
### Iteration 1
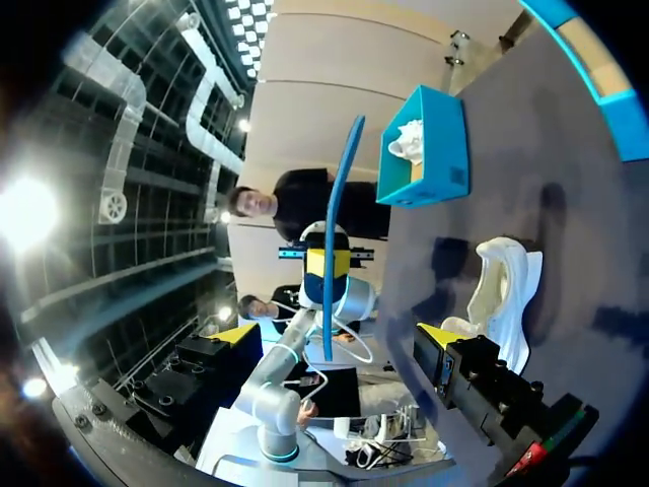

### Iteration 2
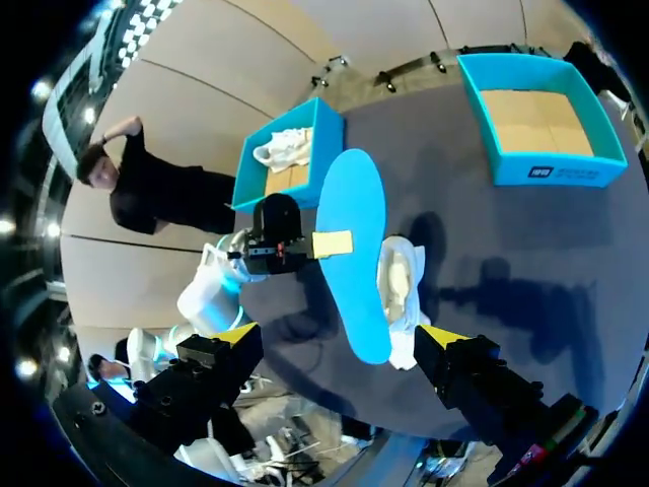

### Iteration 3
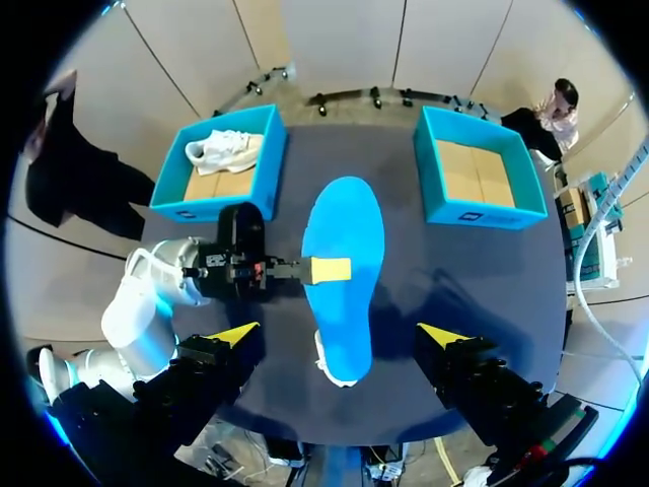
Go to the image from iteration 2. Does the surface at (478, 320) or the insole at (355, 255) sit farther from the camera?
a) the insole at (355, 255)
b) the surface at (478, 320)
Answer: b)
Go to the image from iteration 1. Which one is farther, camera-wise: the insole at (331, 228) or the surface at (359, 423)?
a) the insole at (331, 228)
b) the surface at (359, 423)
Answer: b)
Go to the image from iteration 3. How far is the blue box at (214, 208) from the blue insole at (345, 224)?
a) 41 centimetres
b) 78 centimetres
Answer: a)
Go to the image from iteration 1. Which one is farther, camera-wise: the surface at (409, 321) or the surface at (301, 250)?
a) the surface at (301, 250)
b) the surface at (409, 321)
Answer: b)
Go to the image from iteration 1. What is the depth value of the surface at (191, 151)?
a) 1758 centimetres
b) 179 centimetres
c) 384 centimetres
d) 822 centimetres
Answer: c)
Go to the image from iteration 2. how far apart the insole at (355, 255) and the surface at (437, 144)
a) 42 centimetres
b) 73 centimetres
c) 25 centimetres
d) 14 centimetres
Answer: a)
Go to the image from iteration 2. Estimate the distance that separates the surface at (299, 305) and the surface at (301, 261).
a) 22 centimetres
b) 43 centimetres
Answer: b)
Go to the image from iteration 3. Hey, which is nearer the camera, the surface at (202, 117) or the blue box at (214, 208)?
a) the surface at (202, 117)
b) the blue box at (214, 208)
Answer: b)
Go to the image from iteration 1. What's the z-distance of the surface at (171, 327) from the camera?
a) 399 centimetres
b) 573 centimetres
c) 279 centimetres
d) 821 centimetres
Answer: a)
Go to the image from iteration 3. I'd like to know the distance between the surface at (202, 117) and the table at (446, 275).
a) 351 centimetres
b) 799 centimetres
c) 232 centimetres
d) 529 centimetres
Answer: c)
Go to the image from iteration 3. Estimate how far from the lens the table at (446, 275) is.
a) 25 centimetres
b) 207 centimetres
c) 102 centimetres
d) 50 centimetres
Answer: d)
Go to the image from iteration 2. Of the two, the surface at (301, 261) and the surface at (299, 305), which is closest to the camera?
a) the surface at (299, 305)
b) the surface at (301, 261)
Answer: b)
